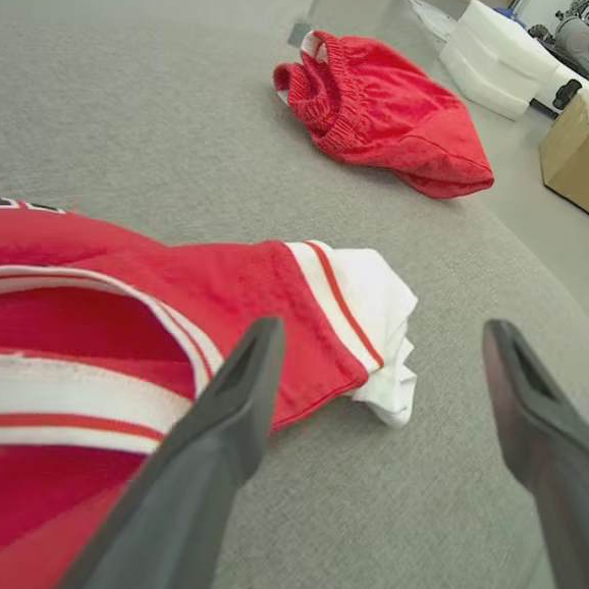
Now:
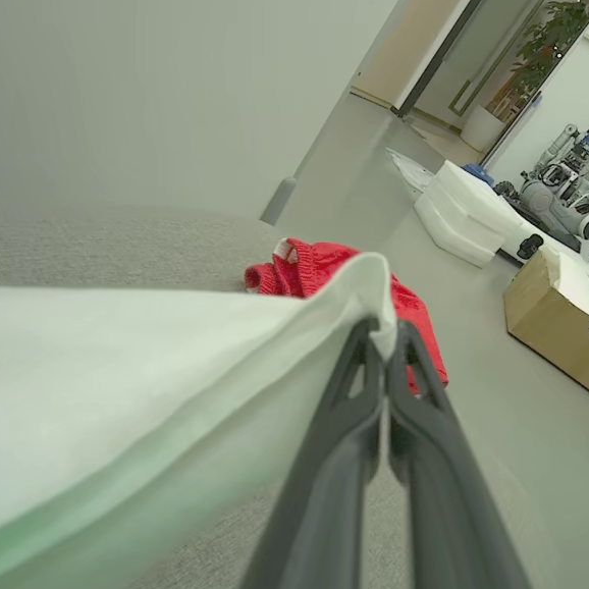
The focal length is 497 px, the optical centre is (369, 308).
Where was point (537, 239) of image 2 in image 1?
[575, 85]
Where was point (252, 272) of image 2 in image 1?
[281, 72]
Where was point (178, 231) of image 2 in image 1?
[199, 39]
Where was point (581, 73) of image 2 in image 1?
out of view
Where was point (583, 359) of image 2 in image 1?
out of view
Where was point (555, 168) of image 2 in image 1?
out of view
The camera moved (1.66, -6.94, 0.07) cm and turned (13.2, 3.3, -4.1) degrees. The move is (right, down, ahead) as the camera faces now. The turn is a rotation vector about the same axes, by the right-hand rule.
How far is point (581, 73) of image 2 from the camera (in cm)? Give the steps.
In image 1: out of view, so can't triangulate
Depth by eye ≈ 350.9 cm
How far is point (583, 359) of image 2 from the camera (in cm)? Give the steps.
In image 1: out of view, so can't triangulate
Depth by eye ≈ 182.6 cm
